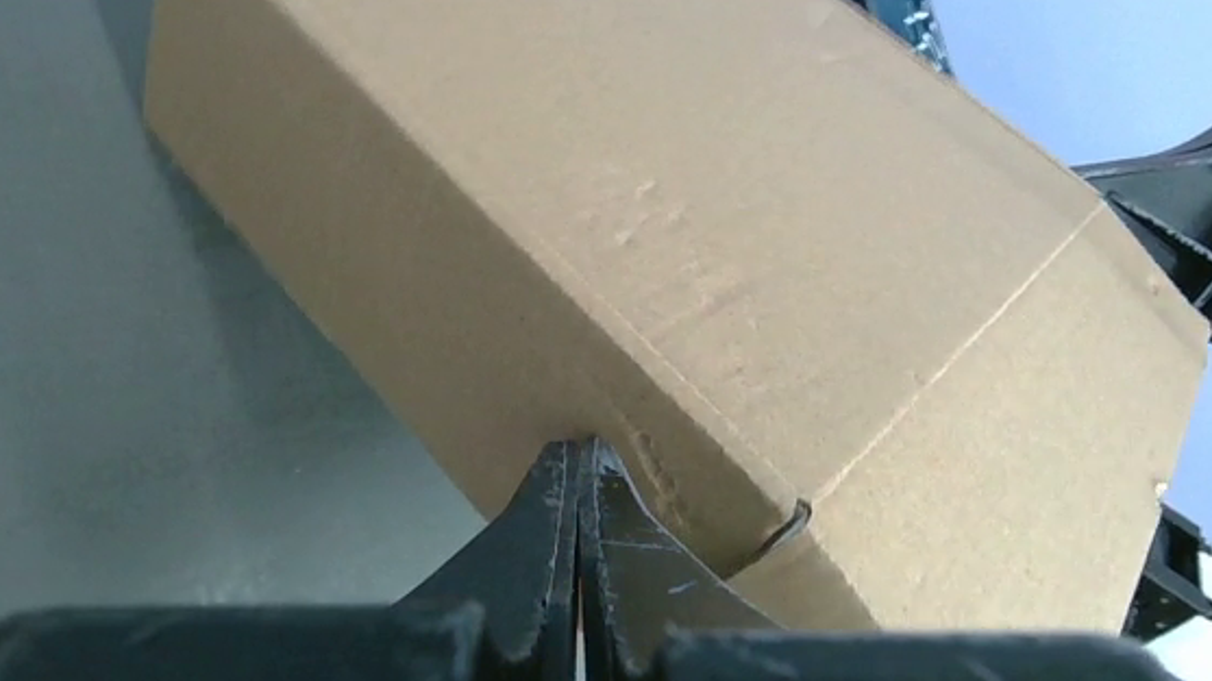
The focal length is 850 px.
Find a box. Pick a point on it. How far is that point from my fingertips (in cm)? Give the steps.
Where the fingertips would meet: pixel (579, 461), depth ~ 14.9 cm
Box: pixel (590, 177), depth ~ 16.3 cm
Forward = object depth - fingertip depth = 16.3 - 14.9 = 1.4 cm
Right of the fingertips ~ 0.2 cm
Down from the fingertips ~ -5.3 cm
Distance = sqrt(forward**2 + right**2 + down**2) = sqrt(1.4**2 + 0.2**2 + (-5.3)**2) = 5.5 cm
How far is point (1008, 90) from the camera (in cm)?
70.2
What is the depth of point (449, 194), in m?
0.148
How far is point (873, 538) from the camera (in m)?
0.134
